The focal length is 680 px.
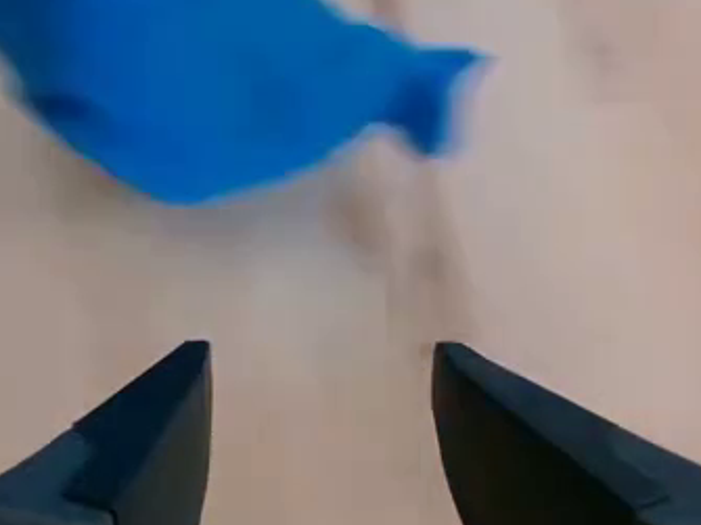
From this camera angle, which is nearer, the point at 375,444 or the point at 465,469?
the point at 465,469

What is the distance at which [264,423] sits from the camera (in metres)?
0.161

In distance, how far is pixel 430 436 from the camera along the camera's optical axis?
0.162 meters

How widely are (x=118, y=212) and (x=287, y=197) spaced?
4.4 centimetres

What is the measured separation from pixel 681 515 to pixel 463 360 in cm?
4.2

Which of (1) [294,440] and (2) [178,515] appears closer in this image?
(2) [178,515]

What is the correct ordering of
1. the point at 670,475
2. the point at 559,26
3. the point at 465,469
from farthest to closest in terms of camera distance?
the point at 559,26, the point at 465,469, the point at 670,475

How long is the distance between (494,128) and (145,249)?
0.093 m

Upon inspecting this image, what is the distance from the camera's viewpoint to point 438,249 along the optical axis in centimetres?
17.0

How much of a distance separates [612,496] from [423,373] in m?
0.101

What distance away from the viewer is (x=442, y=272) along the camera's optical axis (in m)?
0.169

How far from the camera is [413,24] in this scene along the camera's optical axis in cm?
17.9

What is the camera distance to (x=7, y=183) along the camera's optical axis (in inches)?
6.62

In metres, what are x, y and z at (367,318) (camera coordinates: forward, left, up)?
(0.166, -0.003, -0.014)

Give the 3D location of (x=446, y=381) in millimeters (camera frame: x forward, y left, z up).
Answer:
(100, -13, -17)

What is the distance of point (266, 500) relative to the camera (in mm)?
159

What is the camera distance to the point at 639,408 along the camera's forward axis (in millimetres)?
165

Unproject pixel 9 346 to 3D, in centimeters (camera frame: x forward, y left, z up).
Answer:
(16.2, 8.7, -2.1)

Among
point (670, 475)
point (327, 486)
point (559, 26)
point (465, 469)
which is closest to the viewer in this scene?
point (670, 475)

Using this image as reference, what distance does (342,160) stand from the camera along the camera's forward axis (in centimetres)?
17.2

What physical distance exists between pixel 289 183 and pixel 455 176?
0.135ft

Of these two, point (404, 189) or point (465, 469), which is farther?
point (404, 189)

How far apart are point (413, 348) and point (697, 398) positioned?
65 mm
